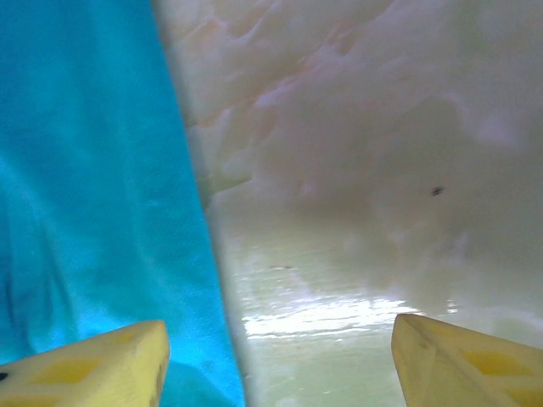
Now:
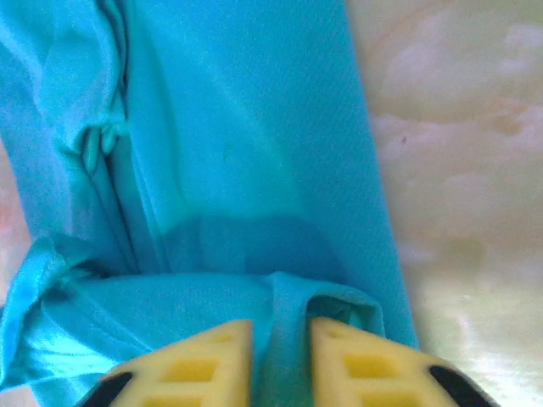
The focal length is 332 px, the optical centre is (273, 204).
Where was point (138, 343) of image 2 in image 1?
out of view
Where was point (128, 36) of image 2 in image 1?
out of view
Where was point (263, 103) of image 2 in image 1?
out of view
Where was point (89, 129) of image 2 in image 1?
out of view
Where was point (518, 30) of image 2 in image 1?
out of view
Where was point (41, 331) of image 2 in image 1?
out of view
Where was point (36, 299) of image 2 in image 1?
out of view
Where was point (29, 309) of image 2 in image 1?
out of view
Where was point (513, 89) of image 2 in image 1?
out of view
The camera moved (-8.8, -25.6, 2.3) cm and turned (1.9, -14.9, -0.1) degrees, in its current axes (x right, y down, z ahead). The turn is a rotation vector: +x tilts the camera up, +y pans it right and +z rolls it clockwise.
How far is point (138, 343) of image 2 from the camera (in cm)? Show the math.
Match in image 1: out of view, so can't triangulate
Estimated depth ≈ 12.7 cm
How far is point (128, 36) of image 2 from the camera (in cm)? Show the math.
Match in image 1: out of view, so can't triangulate
Estimated depth ≈ 13.9 cm
